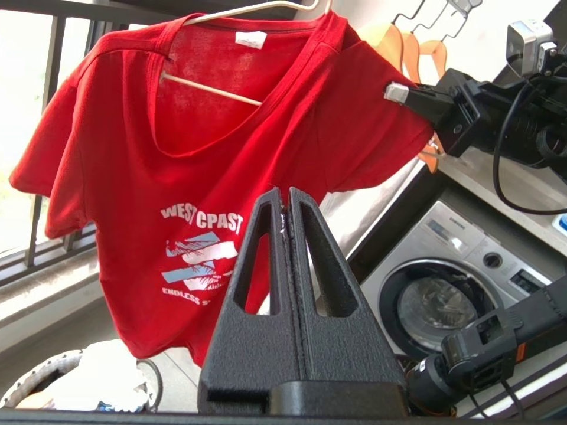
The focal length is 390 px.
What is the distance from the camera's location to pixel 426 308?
1.54m

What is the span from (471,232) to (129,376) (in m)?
1.16

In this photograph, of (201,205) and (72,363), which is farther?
(72,363)

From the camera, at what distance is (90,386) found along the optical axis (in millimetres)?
889

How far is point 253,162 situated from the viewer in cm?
42.3

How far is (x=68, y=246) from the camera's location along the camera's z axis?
1157 mm

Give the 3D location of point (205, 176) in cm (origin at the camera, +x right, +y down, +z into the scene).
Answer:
(-9.0, -4.2, 43.5)

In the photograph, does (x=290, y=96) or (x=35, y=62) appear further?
(x=35, y=62)

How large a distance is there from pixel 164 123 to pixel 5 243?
3.019 ft

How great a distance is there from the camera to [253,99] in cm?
41.0

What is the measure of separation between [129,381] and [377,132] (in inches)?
33.81

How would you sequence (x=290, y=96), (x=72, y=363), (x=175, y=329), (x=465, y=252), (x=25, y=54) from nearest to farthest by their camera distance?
1. (x=290, y=96)
2. (x=175, y=329)
3. (x=25, y=54)
4. (x=72, y=363)
5. (x=465, y=252)

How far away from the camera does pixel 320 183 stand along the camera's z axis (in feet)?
1.49

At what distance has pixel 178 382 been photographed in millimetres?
1353

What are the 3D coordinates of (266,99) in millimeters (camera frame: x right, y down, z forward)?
(-19, -119, 403)

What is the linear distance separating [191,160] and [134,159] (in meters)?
0.06

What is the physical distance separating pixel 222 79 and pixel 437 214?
1.19m

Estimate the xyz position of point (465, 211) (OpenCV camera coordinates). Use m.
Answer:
(0.636, -0.003, 1.409)

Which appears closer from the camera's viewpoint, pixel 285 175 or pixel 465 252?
pixel 285 175

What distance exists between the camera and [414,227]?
1497 millimetres

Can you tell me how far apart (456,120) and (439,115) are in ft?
0.07

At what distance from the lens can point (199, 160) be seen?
0.42 m

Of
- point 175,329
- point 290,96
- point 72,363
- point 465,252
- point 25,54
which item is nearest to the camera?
point 290,96
